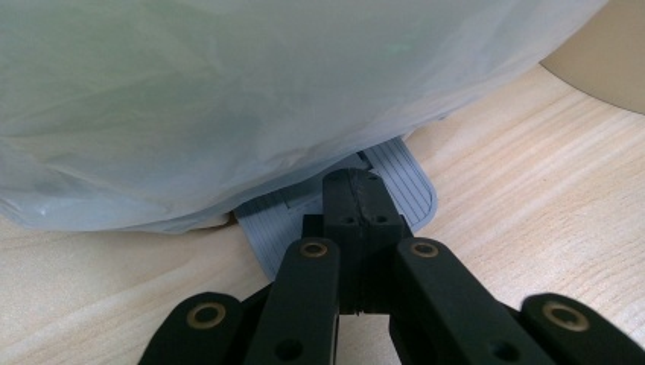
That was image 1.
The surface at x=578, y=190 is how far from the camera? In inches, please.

5.5 in from the camera.

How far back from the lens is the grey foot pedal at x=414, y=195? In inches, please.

4.9 in.

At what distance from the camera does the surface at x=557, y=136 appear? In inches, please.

6.1 in or so.

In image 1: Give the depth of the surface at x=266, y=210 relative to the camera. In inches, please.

Roughly 4.8 in from the viewpoint.

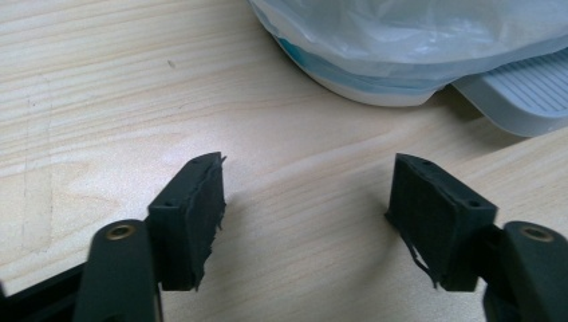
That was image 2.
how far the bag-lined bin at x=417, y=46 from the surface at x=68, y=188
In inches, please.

Roughly 5.3 in.

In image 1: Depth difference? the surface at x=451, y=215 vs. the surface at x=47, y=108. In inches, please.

The surface at x=451, y=215 is farther by 3.2 in.

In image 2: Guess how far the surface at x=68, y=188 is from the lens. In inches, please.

4.4 in or so.

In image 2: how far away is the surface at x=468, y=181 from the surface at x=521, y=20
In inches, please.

About 2.4 in apart.

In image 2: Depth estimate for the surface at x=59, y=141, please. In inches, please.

Around 4.8 in.

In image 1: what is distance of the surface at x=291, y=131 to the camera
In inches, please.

Its depth is about 2.7 in.

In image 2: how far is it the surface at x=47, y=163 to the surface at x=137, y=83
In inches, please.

I'd say 2.0 in.

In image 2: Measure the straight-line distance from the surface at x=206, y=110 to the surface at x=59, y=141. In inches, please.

That's roughly 2.5 in.

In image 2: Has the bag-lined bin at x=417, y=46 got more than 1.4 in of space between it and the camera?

yes

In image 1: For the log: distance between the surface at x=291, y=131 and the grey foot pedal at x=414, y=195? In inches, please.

I'd say 2.8 in.

